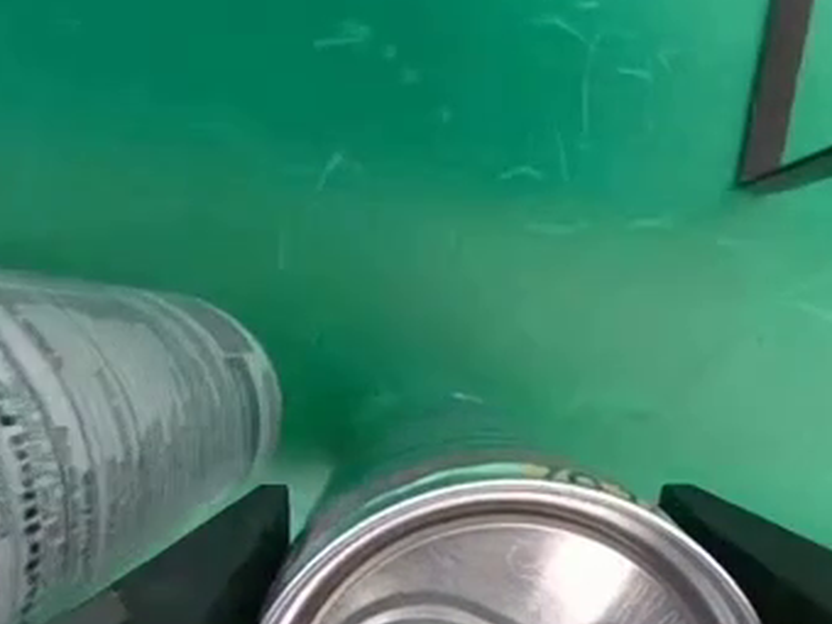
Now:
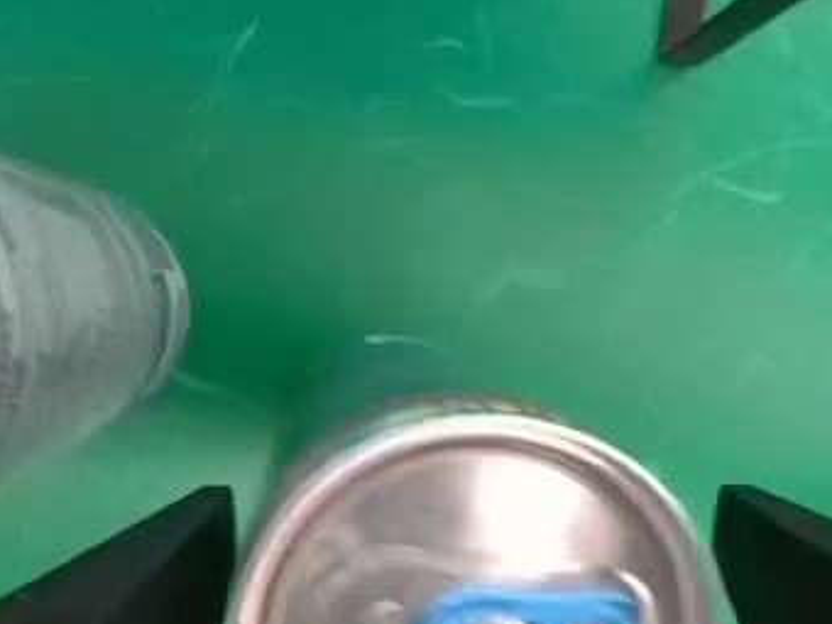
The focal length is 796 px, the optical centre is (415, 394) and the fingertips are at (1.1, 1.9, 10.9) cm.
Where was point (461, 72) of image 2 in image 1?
[540, 196]
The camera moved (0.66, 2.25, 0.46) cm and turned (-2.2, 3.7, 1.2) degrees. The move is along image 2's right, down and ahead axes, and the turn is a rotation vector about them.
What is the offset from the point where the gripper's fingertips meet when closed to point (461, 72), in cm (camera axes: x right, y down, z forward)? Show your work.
In image 1: (540, 196)
Lens distortion: small
Corrected for the turn = (540, 196) rotated by (2.2, -3.7, -1.2) degrees = (484, 163)
Disparity in y = 163 − 72 = 91 px
Pixels from centre = 163 − 394 = -231 px
Depth = (focal length × move down − pixels from centre × move ahead) ÷ disparity = (796 × 2.25 − (-231) × 0.46) ÷ 91 = (1791 − (-106.26)) ÷ 91 = 1897.26 ÷ 91 = 20.8 cm
Right of the camera = (x − centre x) × depth ÷ focal length = (461 − 415) × 20.8 ÷ 796 = 1.2 cm
Down from the camera = (y − centre y) × depth ÷ focal length = (72 − 394) × 20.8 ÷ 796 = -8.4 cm
Offset = (right, down, depth) − fingertips = (1.2, -8.4, 20.8) − (1.1, 1.9, 10.9) = (0.1, -10.3, 9.9) cm
Between the fingers? no
